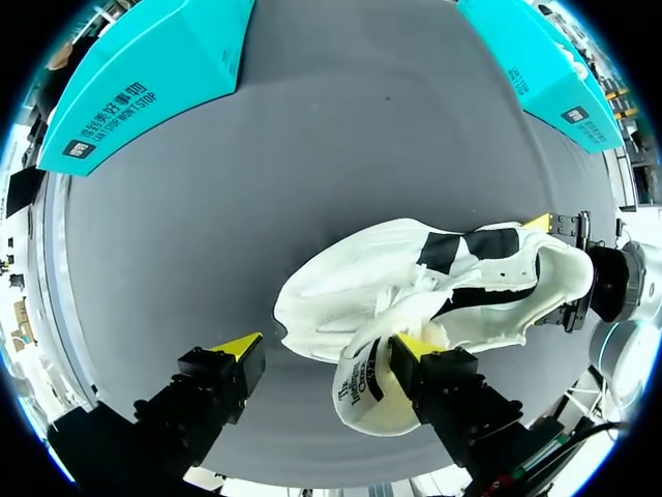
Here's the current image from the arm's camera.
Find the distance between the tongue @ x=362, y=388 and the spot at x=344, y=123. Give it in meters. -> Approximately 0.216 meters.
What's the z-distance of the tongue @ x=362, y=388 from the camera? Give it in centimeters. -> Around 9.7 centimeters.
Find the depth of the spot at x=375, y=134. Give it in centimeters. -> 18.7 centimeters.
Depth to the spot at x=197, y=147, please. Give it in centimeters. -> Roughly 18.9 centimeters.
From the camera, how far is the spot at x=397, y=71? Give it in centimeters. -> I'd estimate 17.8 centimeters.
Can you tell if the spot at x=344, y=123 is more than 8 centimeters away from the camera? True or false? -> True.
